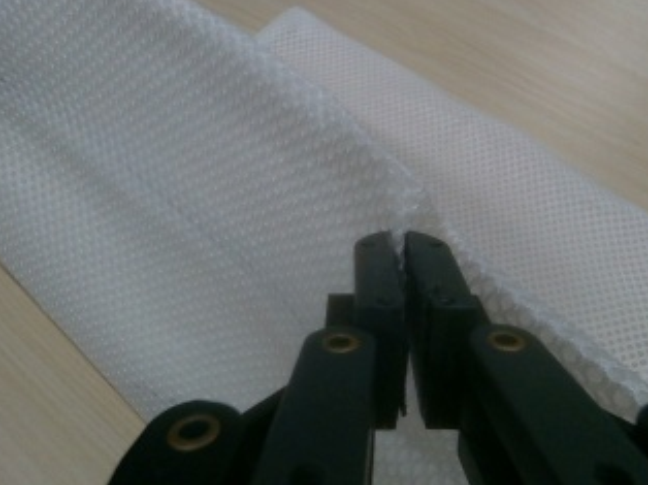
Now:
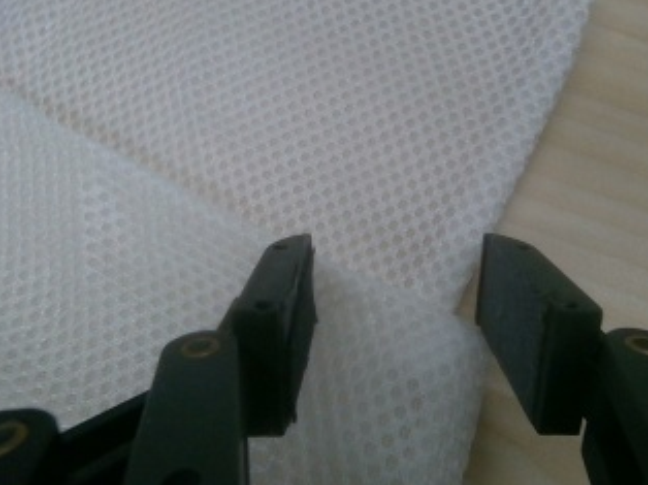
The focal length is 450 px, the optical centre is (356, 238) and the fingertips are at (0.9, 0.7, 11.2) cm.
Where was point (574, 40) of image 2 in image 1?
out of view
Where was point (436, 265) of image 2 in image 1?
[644, 377]
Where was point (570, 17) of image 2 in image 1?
out of view
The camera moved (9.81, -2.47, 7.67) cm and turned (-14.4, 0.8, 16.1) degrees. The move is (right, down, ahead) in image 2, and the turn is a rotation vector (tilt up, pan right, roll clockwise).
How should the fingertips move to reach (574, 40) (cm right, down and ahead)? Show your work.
In image 1: out of view, so can't triangulate
Estimated depth ≈ 13.2 cm
Right of the camera = (x − centre x) × depth / focal length = (574 − 356) × 13.2 / 450 = 6.4 cm
Down from the camera = (y − centre y) × depth / focal length = (40 − 238) × 13.2 / 450 = -5.8 cm
Offset = (right, down, depth) − fingertips = (6.4, -5.8, 13.2) − (0.9, 0.7, 11.2) = (5.5, -6.5, 2.0) cm
Would the fingertips close on that exact spot? no
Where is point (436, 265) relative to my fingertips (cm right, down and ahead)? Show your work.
In image 1: (644, 377)
Lens distortion: small
Without the rotation = (644, 377) rotated by (14.4, -0.8, -16.1) degrees = (640, 180)
Parallax in x = 640 − 436 = 204 px
Pixels from centre = 640 − 356 = 284 px
Depth = (focal length × move right − pixels from centre × move ahead) / parallax = (450 × 9.81 − 284 × 7.67) / 204 = (4414.5 − 2178.28) / 204 = 2236.22 / 204 = 11.0 cm
Right of the camera = (x − centre x) × depth / focal length = (436 − 356) × 11.0 / 450 = 2.0 cm
Down from the camera = (y − centre y) × depth / focal length = (265 − 238) × 11.0 / 450 = 0.7 cm
Offset = (right, down, depth) − fingertips = (2.0, 0.7, 11.0) − (0.9, 0.7, 11.2) = (1.1, 0.0, -0.2) cm
Would the fingertips close on that exact spot? yes
